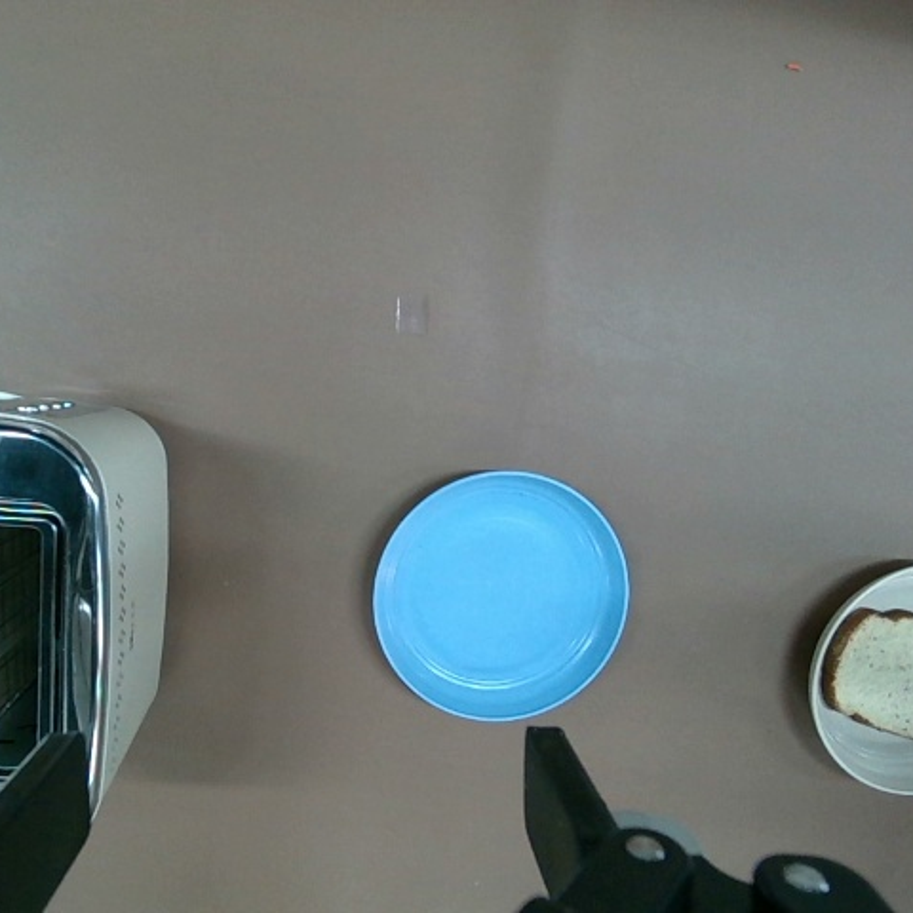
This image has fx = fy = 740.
Along the gripper's pointing direction, how far is the fingertip plane from the blue plate at (503, 594)? (in m) A rough figure will do. Leave out the unit. -> 0.41
In which direction and by how much should the end effector translate sideways to align with the blue plate at (503, 594)? (in m) A rough figure will do. Leave out the unit. Count right as positive. -> +0.12
Does the toaster at (103, 590) lie left or right of the jaws? -> left
Compute the depth of the toaster at (103, 590) in camera coordinates. (in m) A rough figure will do. Leave out the unit. -> 0.39
